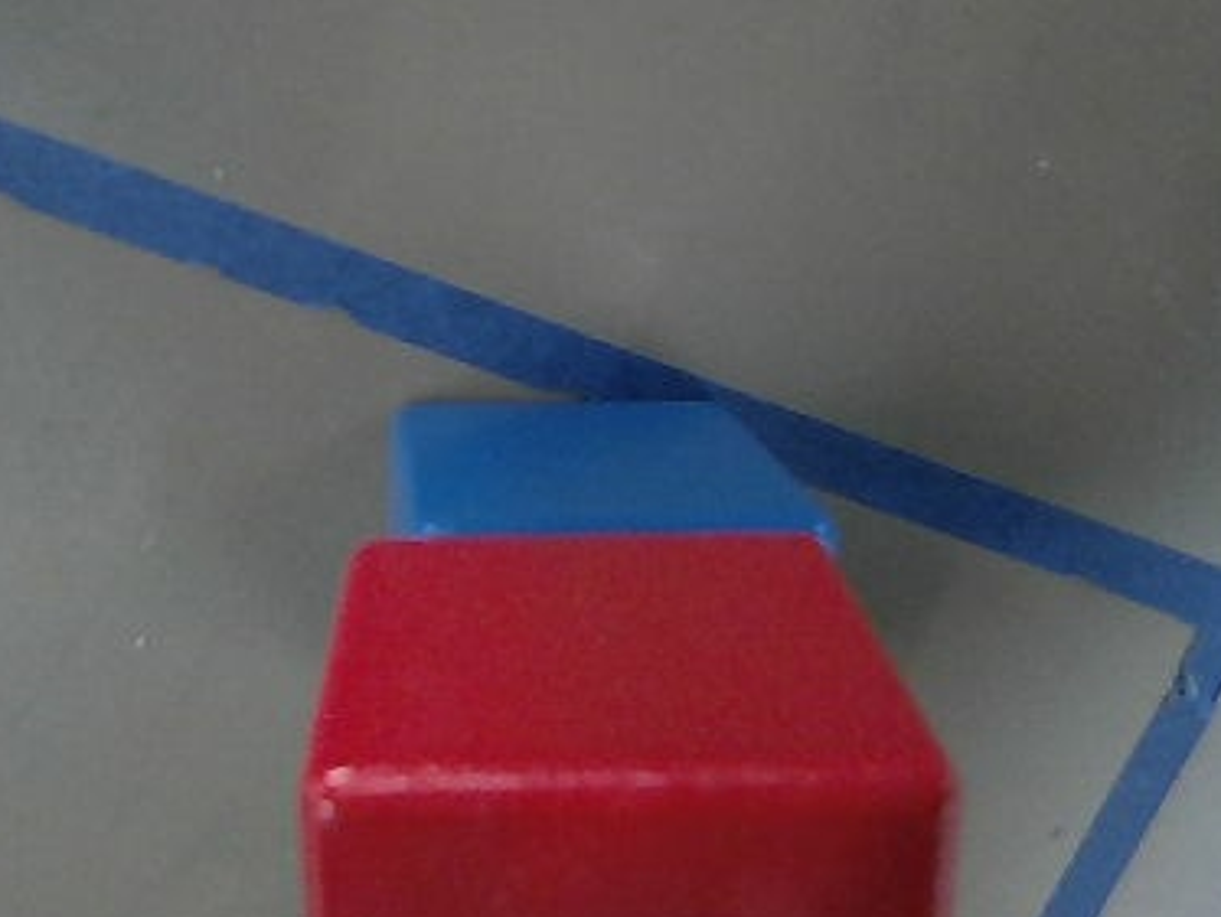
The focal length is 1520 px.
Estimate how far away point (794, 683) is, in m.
0.13
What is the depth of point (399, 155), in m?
0.20
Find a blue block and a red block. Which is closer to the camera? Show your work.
Blue block: pixel (484, 468), depth ~ 18.9 cm
Red block: pixel (628, 778), depth ~ 12.2 cm
Depths: 12.2 < 18.9
Closer to the camera: red block
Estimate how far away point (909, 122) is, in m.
0.21
